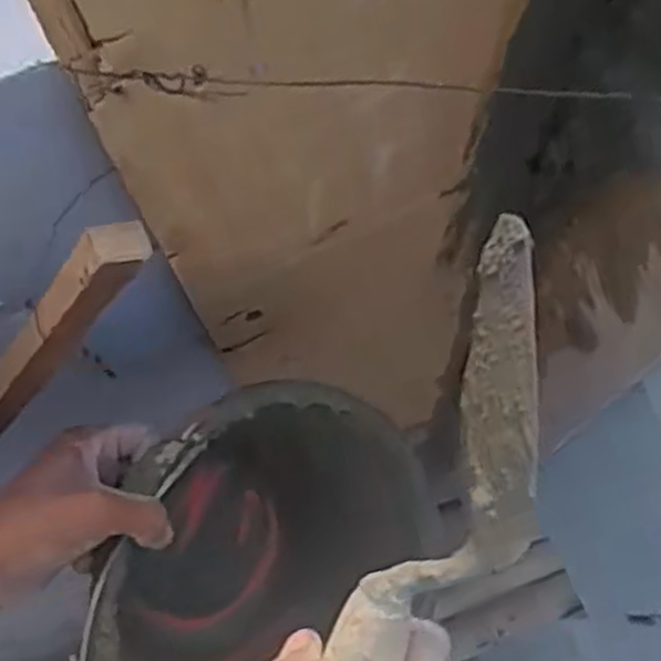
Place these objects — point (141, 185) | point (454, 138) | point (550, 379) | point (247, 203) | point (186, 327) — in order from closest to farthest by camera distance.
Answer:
point (141, 185)
point (247, 203)
point (454, 138)
point (186, 327)
point (550, 379)

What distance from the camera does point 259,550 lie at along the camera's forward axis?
28.18 inches

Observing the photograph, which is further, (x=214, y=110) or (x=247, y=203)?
(x=247, y=203)

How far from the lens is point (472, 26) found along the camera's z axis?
1.536ft

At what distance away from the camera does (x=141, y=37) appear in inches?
14.77

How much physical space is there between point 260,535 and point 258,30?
0.446 meters

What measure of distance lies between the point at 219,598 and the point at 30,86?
0.450m

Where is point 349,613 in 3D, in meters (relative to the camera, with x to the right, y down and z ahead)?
(0.008, 0.113, 0.352)

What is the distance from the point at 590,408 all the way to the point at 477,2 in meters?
0.476

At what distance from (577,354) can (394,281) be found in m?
0.194

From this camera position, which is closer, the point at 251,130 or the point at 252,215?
the point at 251,130

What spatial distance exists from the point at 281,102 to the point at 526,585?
1189 millimetres

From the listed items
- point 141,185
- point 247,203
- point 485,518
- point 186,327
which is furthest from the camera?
point 186,327

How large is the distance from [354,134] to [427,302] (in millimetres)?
268

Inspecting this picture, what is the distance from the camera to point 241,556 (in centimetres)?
71.8

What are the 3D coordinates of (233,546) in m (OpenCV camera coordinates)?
(-0.079, 0.176, 0.721)

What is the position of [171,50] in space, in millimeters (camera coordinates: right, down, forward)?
(-69, -122, 387)

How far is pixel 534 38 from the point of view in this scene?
1.660ft

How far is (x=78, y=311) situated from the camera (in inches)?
16.61

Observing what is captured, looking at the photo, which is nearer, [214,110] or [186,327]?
[214,110]

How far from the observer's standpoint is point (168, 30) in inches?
14.78

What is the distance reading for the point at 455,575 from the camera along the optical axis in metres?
0.350

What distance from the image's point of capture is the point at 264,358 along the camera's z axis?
755 millimetres
